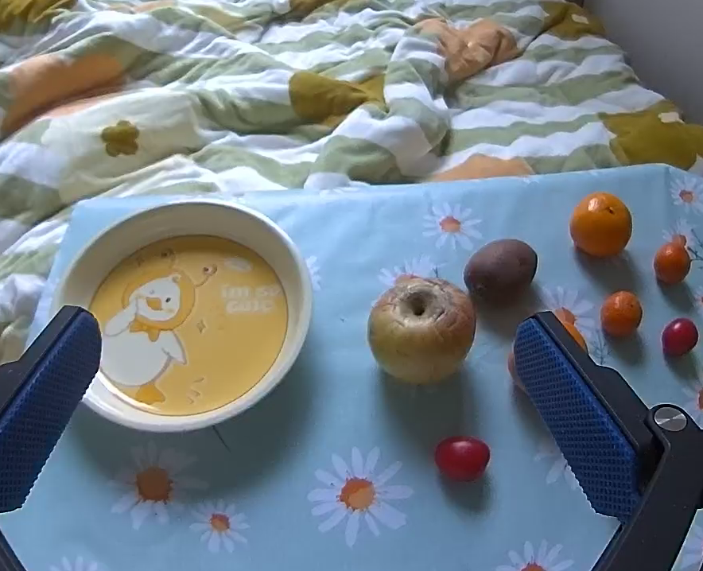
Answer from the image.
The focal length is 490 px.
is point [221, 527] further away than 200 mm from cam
Yes
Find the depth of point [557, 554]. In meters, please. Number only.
0.273
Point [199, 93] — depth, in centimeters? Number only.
76.4
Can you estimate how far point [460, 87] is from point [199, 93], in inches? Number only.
19.4
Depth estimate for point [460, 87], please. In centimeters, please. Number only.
87.7
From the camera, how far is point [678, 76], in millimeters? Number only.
909
